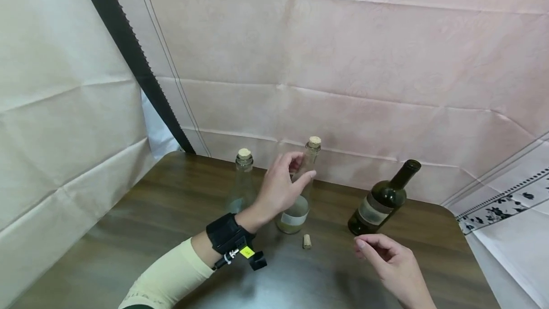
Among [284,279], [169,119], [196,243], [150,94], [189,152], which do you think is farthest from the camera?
[189,152]

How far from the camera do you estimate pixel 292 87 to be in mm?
495

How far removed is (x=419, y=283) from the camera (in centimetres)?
33.3

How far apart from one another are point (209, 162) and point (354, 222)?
21.10 inches

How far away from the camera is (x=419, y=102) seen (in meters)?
0.460

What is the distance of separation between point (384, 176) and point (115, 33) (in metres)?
0.783

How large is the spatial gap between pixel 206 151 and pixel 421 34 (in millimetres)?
668

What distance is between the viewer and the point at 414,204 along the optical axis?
738 millimetres

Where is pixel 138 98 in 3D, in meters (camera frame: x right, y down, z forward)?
(-0.351, -0.159, 0.547)

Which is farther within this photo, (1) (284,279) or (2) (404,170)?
(1) (284,279)

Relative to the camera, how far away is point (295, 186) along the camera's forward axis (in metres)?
0.385

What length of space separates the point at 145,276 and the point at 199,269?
0.085 metres

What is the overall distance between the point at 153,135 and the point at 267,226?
1.537 feet

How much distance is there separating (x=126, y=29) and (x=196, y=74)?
5.89 inches

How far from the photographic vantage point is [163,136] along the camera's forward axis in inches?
28.16

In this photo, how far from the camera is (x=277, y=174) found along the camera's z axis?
15.23 inches

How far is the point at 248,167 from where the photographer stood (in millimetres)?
396

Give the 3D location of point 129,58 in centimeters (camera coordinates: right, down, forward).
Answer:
(-31.9, -23.4, 46.7)

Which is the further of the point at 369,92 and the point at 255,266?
the point at 369,92

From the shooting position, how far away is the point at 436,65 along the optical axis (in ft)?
1.306

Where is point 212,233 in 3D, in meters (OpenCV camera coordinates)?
(-0.103, 0.145, 0.355)

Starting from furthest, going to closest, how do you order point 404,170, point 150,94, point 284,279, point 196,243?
point 150,94, point 284,279, point 404,170, point 196,243

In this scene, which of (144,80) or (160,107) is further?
(160,107)
